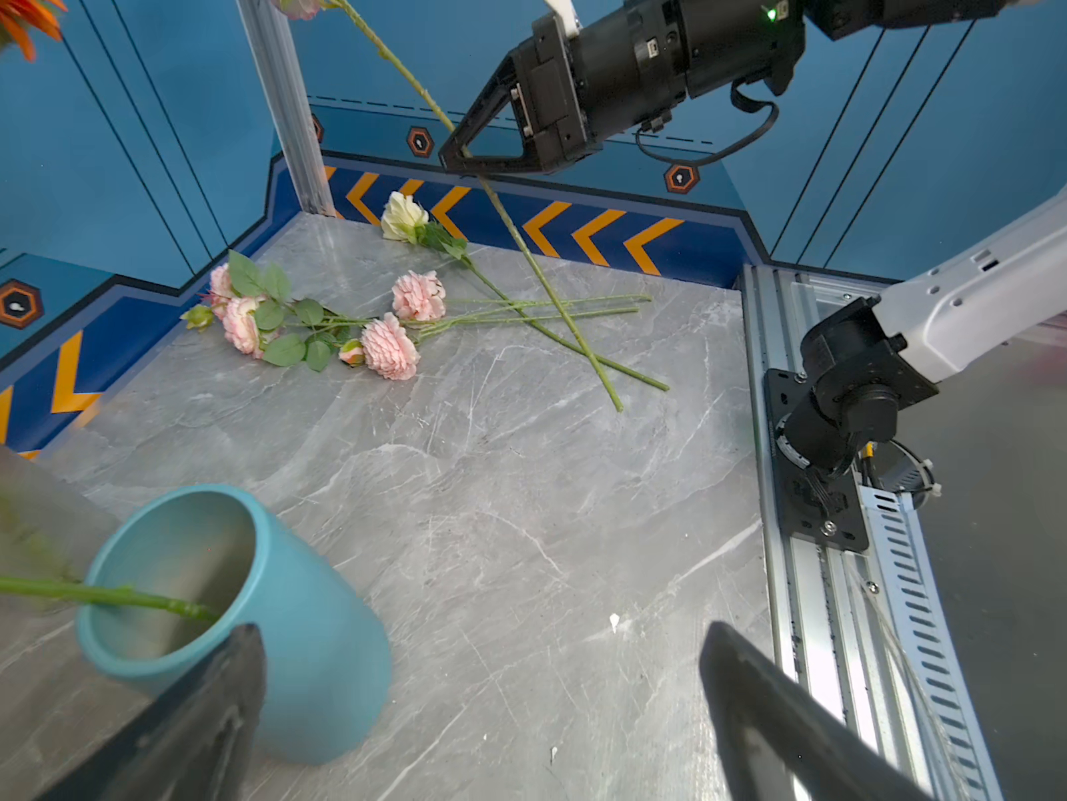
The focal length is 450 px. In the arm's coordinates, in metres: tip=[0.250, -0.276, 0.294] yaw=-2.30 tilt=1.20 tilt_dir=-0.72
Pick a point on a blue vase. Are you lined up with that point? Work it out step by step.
Blue vase: at (200, 546)
Spot straight below the gripper: (487, 771)
Offset right in the image: about -0.133 m
Offset up in the image: about 0.066 m
Image right, in the arm's axes = (cos(yaw), sin(yaw)) = (cos(-2.30), sin(-2.30)) = (-0.666, -0.746)
Image up, in the arm's axes = (-sin(yaw), cos(yaw)) = (0.746, -0.666)
Move = offset right * image right + offset up * image up = -0.133 * (-0.666, -0.746) + 0.066 * (0.746, -0.666) = (0.138, 0.055) m
Goal = tip + move = (0.250, -0.276) + (0.138, 0.055) = (0.388, -0.221) m
Length of the move = sqrt(0.138^2 + 0.055^2) = 0.149 m
Lined up (within 0.02 m)? 0.149 >= 0.02, so no
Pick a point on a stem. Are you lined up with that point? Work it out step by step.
Stem: at (133, 599)
Spot straight below the gripper: (487, 771)
Offset right in the image: about -0.141 m
Offset up in the image: about 0.039 m
Image right, in the arm's axes = (cos(yaw), sin(yaw)) = (cos(-2.30), sin(-2.30)) = (-0.666, -0.746)
Image up, in the arm's axes = (-sin(yaw), cos(yaw)) = (0.746, -0.666)
Move = offset right * image right + offset up * image up = -0.141 * (-0.666, -0.746) + 0.039 * (0.746, -0.666) = (0.123, 0.079) m
Goal = tip + move = (0.250, -0.276) + (0.123, 0.079) = (0.373, -0.197) m
Length of the move = sqrt(0.123^2 + 0.079^2) = 0.146 m
Lined up (within 0.02 m)? 0.146 >= 0.02, so no
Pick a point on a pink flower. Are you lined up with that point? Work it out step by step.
Pink flower: at (387, 346)
Spot straight below the gripper: (487, 771)
Offset right in the image: about -0.107 m
Offset up in the image: about 0.347 m
Image right, in the arm's axes = (cos(yaw), sin(yaw)) = (cos(-2.30), sin(-2.30)) = (-0.666, -0.746)
Image up, in the arm's axes = (-sin(yaw), cos(yaw)) = (0.746, -0.666)
Move = offset right * image right + offset up * image up = -0.107 * (-0.666, -0.746) + 0.347 * (0.746, -0.666) = (0.330, -0.151) m
Goal = tip + move = (0.250, -0.276) + (0.330, -0.151) = (0.580, -0.427) m
Length of the move = sqrt(0.330^2 + (-0.151)^2) = 0.363 m
Lined up (within 0.02 m)? 0.363 >= 0.02, so no
